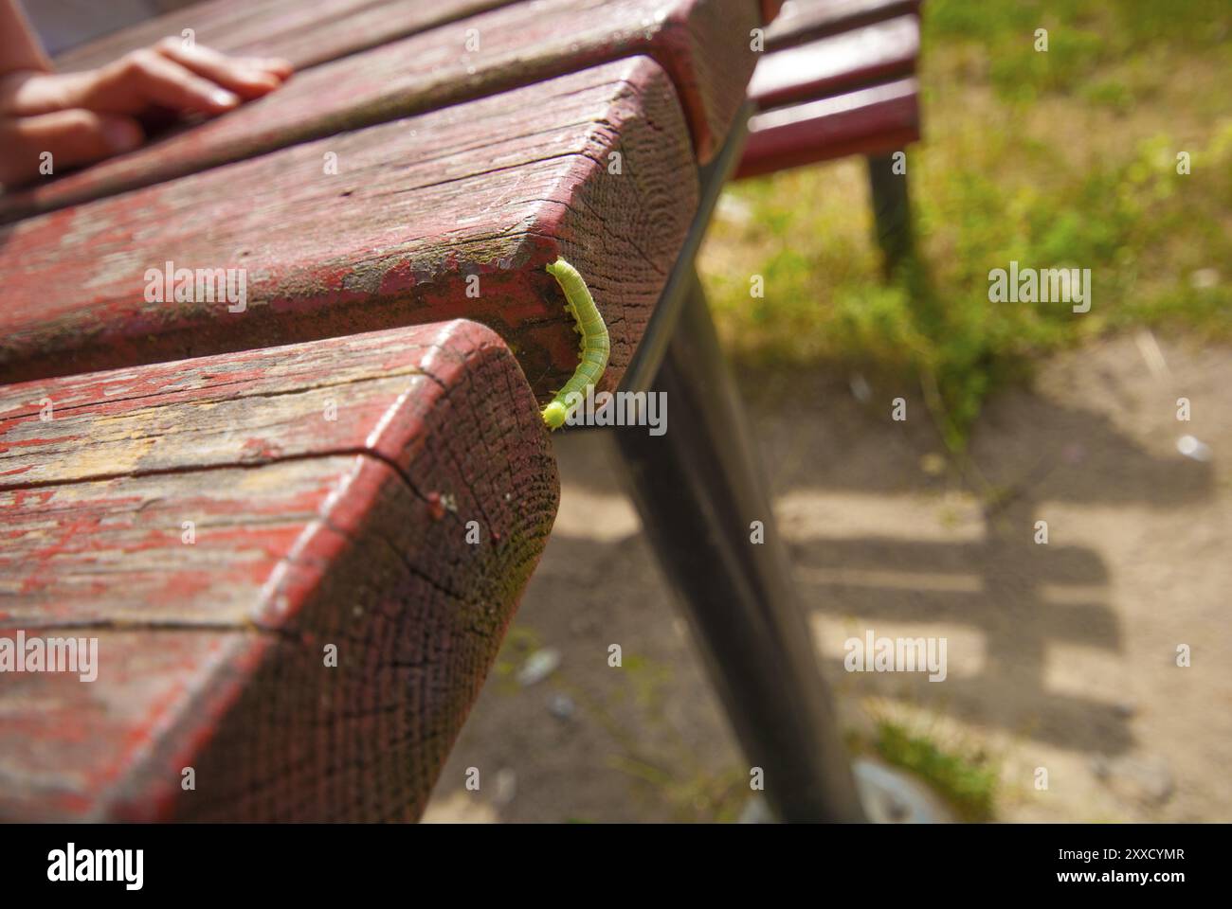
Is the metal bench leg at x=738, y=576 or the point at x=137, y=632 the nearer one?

The point at x=137, y=632.

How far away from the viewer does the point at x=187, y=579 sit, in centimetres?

37 cm.

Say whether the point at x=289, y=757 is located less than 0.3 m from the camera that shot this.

No.

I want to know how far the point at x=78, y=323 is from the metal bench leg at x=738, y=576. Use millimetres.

500 mm.

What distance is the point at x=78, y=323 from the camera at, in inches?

22 in.

